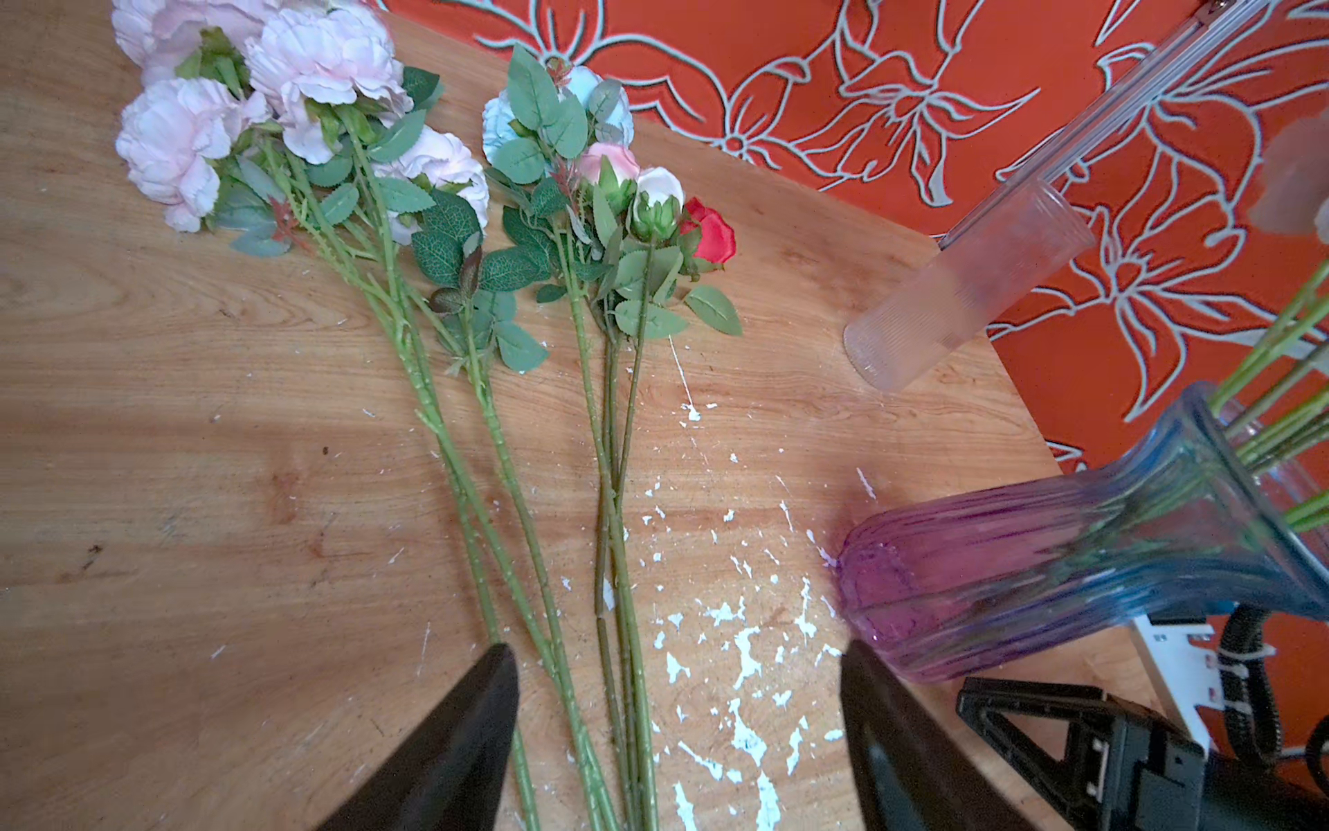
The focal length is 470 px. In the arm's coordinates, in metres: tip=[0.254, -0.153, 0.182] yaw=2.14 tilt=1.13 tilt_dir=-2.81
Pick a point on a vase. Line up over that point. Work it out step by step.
Vase: pixel (980, 578)
Going straight down, the gripper lands at: (506, 712)
Error right in the picture ≈ 0.226 m
Error up in the picture ≈ 0.058 m
Picture right, in the arm's axes = (cos(yaw), sin(yaw)) = (cos(2.14), sin(2.14)) = (-0.539, 0.842)
Picture up, in the arm's axes = (-sin(yaw), cos(yaw)) = (-0.842, -0.539)
Move = error right × picture right + error up × picture up = 0.226 × (-0.539, 0.842) + 0.058 × (-0.842, -0.539) = (-0.171, 0.159) m
Goal = tip + move = (0.254, -0.153) + (-0.171, 0.159) = (0.083, 0.006) m
Length of the move = √((-0.171)² + 0.159²) = 0.233 m
Lined up already (within 0.02 m)? 0.233 ≥ 0.02, so no
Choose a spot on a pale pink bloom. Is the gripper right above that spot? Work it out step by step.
Pale pink bloom: pixel (182, 122)
Going straight down, the gripper lands at: (506, 712)
Error right in the picture ≈ -0.206 m
Error up in the picture ≈ 0.220 m
Picture right, in the arm's axes = (cos(yaw), sin(yaw)) = (cos(2.14), sin(2.14)) = (-0.539, 0.842)
Picture up, in the arm's axes = (-sin(yaw), cos(yaw)) = (-0.842, -0.539)
Move = error right × picture right + error up × picture up = -0.206 × (-0.539, 0.842) + 0.220 × (-0.842, -0.539) = (-0.074, -0.292) m
Goal = tip + move = (0.254, -0.153) + (-0.074, -0.292) = (0.180, -0.445) m
Length of the move = √((-0.074)² + (-0.292)²) = 0.301 m
Lined up (within 0.02 m)? 0.301 ≥ 0.02, so no
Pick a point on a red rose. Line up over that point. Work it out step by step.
Red rose: pixel (717, 246)
Going straight down, the gripper lands at: (506, 712)
Error right in the picture ≈ 0.112 m
Error up in the picture ≈ 0.329 m
Picture right, in the arm's axes = (cos(yaw), sin(yaw)) = (cos(2.14), sin(2.14)) = (-0.539, 0.842)
Picture up, in the arm's axes = (-sin(yaw), cos(yaw)) = (-0.842, -0.539)
Move = error right × picture right + error up × picture up = 0.112 × (-0.539, 0.842) + 0.329 × (-0.842, -0.539) = (-0.337, -0.083) m
Goal = tip + move = (0.254, -0.153) + (-0.337, -0.083) = (-0.083, -0.236) m
Length of the move = √((-0.337)² + (-0.083)²) = 0.347 m
Lined up already (within 0.02 m)? 0.347 ≥ 0.02, so no
